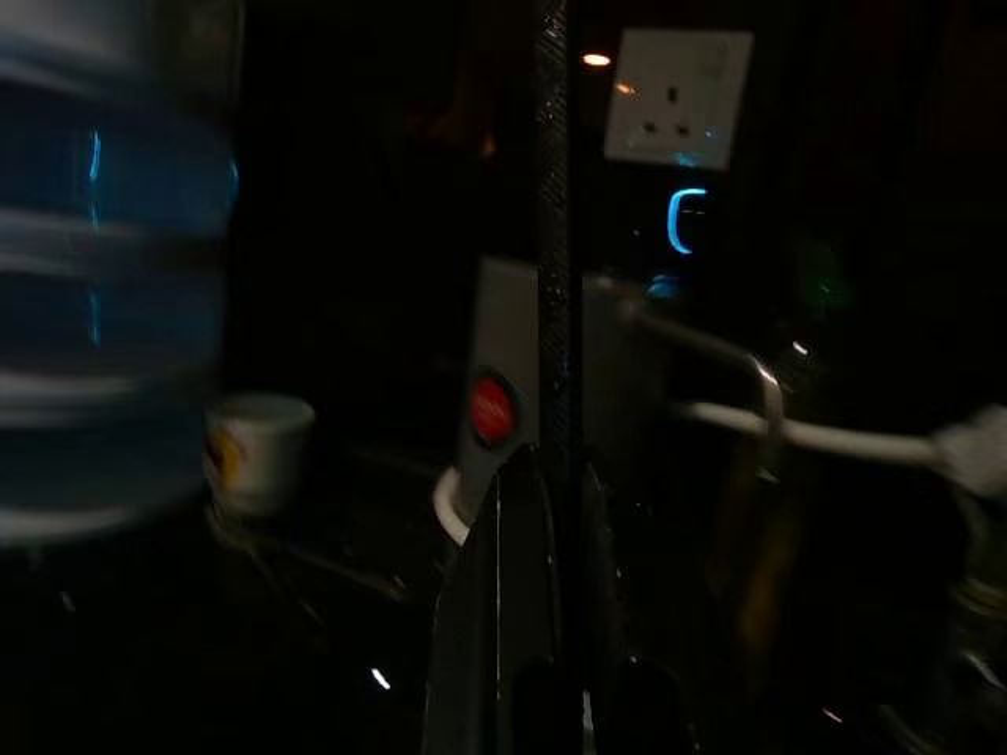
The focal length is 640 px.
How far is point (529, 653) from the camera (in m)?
0.07
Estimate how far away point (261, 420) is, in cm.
49.3
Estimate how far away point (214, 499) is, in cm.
48.0
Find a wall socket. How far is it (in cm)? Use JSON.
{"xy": [677, 95], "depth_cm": 43.6}
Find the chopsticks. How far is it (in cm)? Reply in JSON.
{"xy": [549, 206], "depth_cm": 9.8}
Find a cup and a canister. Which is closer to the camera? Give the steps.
Cup: pixel (254, 449), depth ≈ 48.4 cm
Canister: pixel (496, 395), depth ≈ 37.4 cm
Comparison: 37.4 < 48.4
Closer to the camera: canister
